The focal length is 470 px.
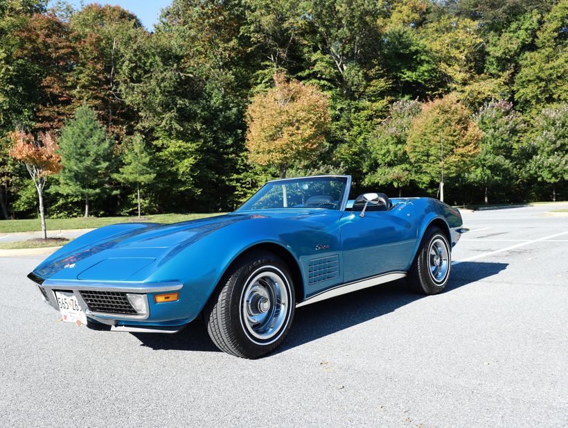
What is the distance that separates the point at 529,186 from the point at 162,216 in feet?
112

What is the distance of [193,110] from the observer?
111 feet

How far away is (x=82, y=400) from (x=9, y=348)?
155 cm

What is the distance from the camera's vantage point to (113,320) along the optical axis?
3141 millimetres

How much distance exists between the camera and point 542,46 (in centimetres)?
4497

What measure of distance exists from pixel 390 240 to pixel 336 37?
37.2 meters

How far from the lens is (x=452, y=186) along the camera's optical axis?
3891cm

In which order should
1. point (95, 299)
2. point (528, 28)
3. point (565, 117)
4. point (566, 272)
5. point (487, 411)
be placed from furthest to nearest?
point (528, 28), point (565, 117), point (566, 272), point (95, 299), point (487, 411)

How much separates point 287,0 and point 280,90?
13273 millimetres

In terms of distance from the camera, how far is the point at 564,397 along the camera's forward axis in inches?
102

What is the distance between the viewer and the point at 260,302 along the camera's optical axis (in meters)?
3.48

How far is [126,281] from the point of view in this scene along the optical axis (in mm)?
3014

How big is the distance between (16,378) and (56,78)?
3576 centimetres

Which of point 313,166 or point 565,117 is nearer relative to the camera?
point 313,166

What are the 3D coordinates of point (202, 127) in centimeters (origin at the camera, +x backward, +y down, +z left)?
(-3472, -638, 605)

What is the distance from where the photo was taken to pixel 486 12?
48.2m

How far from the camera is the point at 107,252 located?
360 cm

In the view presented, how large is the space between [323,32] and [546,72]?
21031 millimetres

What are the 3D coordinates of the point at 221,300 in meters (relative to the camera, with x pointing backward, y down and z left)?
(-3.19, 0.59, 0.43)

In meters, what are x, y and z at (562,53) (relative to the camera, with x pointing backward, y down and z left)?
(-42.72, -14.63, -25.49)

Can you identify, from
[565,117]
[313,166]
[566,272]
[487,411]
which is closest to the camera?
[487,411]

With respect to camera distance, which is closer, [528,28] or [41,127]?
[41,127]

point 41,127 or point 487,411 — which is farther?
point 41,127
